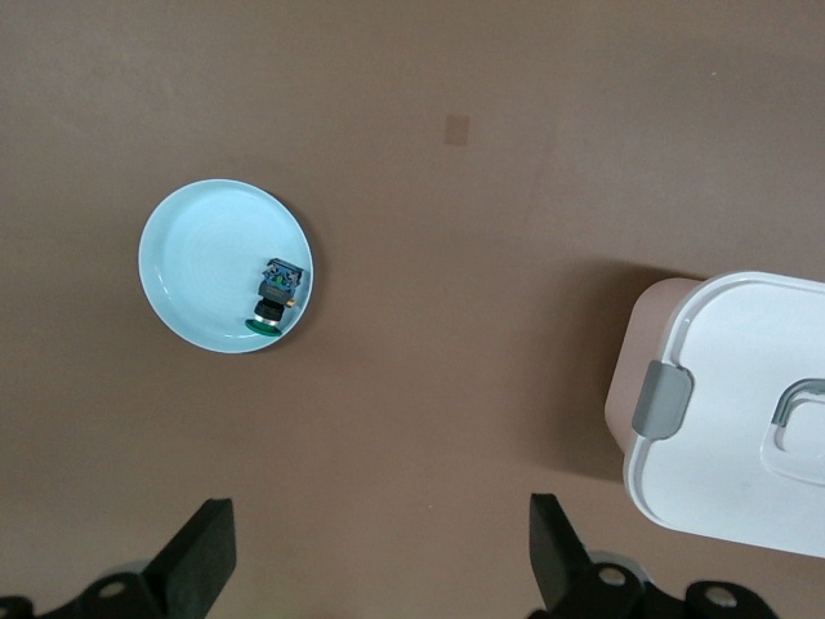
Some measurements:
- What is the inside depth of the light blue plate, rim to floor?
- Approximately 16 millimeters
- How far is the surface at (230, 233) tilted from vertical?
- Approximately 89 degrees
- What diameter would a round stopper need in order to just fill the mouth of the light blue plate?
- Approximately 174 millimeters
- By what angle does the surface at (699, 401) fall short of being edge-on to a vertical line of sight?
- Approximately 90 degrees
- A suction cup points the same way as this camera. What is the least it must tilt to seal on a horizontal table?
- Approximately 12 degrees
